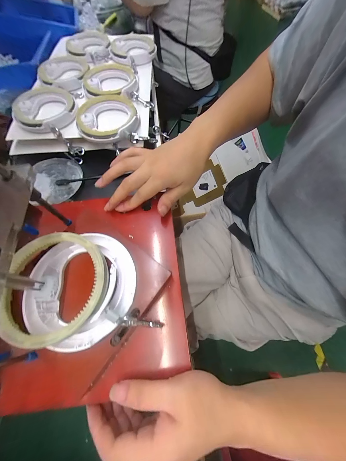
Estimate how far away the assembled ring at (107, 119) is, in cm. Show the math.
Opposite edges: (75, 119), (139, 119)
Physical size ≈ 13.9 cm
Size in pixels = 139 - 75 = 64 px
Focal length ≈ 170 px
Distance = focal length · physical size / size in pixels = 170 · 13.9 / 64 = 36.9 cm
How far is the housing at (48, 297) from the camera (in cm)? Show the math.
Opposite edges: (83, 234), (83, 350)
Physical size ≈ 14.2 cm
Size in pixels = 350 - 234 = 116 px
Distance = focal length · physical size / size in pixels = 170 · 14.2 / 116 = 20.8 cm
